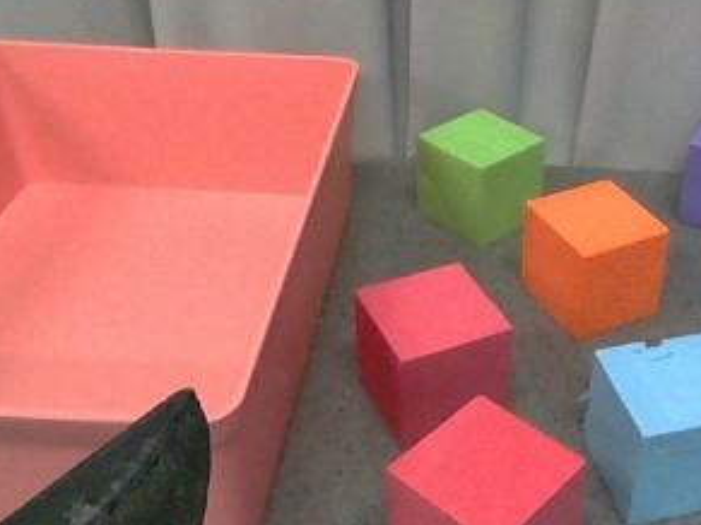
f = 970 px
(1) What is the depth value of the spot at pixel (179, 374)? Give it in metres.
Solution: About 0.535 m.
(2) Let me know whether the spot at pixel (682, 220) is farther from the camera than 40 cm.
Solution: Yes.
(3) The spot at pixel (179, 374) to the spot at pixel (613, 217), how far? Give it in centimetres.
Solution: 25.4 cm
